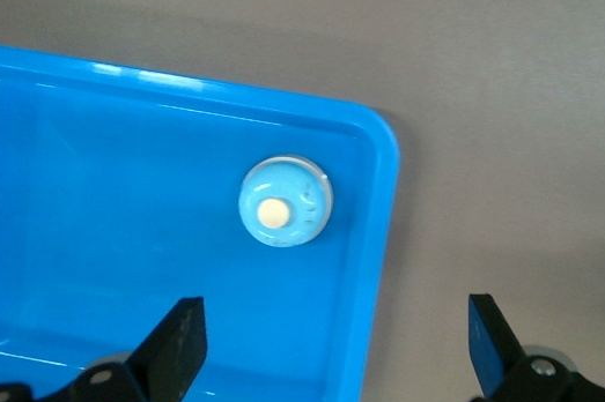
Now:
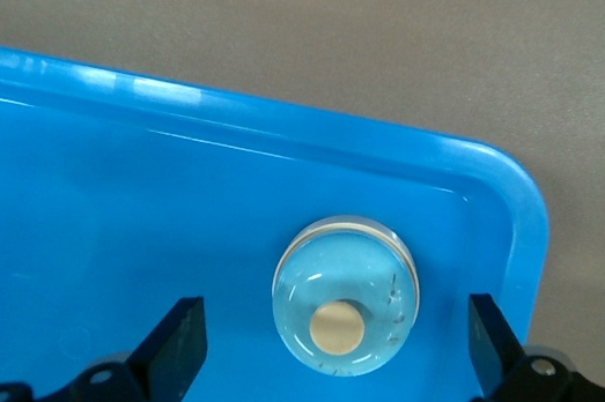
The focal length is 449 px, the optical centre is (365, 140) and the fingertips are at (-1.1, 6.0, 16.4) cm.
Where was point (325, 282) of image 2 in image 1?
[267, 189]
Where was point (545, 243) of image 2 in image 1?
[397, 164]
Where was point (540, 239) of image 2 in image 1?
[394, 162]
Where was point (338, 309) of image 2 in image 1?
[274, 202]
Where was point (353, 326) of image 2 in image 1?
[282, 211]
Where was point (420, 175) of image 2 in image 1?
[326, 125]
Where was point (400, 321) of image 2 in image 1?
[312, 210]
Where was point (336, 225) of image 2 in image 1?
[276, 159]
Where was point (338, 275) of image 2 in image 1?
[274, 185]
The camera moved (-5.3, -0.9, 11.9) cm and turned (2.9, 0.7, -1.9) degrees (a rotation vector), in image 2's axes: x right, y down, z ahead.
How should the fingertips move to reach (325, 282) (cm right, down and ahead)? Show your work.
Match in image 1: (267, 189)
Lens distortion: small
Without the rotation = (267, 189) rotated by (-2.9, -0.7, 1.9) degrees = (259, 209)
Shift in y = 209 - 282 = -73 px
Pixels from centre = 209 - 140 = 69 px
Depth = (focal length * move down - pixels from centre * move ahead) / shift = (449 * (-0.9) - 69 * 11.9) / (-73) = (-404.1 - 821.1) / (-73) = -1225.2 / (-73) = 16.8 cm
Right of the camera = (x - centre x) * depth / focal length = (325 - 365) * 16.8 / 449 = -1.5 cm
Down from the camera = (y - centre y) * depth / focal length = (282 - 140) * 16.8 / 449 = 5.3 cm
Offset = (right, down, depth) - fingertips = (-1.5, 5.3, 16.8) - (-1.1, 6.0, 16.4) = (-0.4, -0.7, 0.4) cm
If I closed now, would that point be between the fingertips? yes
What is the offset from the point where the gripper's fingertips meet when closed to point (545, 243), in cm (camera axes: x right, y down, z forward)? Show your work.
Match in image 1: (397, 164)
Lens distortion: small
Without the rotation = (397, 164) rotated by (-2.9, -0.7, 1.9) degrees = (390, 188)
Shift in x = 390 - 545 = -155 px
Pixels from centre = 390 - 365 = 25 px
Depth = (focal length * move right - pixels from centre * move ahead) / shift = (449 * (-5.3) - 25 * 11.9) / (-155) = (-2379.7 - 297.5) / (-155) = -2677.2 / (-155) = 17.3 cm
Right of the camera = (x - centre x) * depth / focal length = (545 - 365) * 17.3 / 449 = 6.9 cm
Down from the camera = (y - centre y) * depth / focal length = (243 - 140) * 17.3 / 449 = 4.0 cm
Offset = (right, down, depth) - fingertips = (6.9, 4.0, 17.3) - (-1.1, 6.0, 16.4) = (8.0, -2.0, 0.9) cm
If I closed now, would that point be between the fingertips? no
